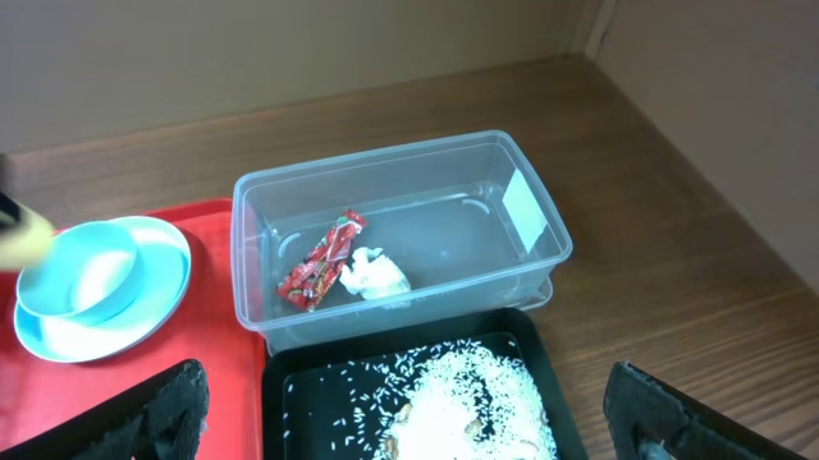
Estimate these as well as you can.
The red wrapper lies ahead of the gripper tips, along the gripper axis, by 33 centimetres.
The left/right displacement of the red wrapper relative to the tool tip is 11 centimetres left.
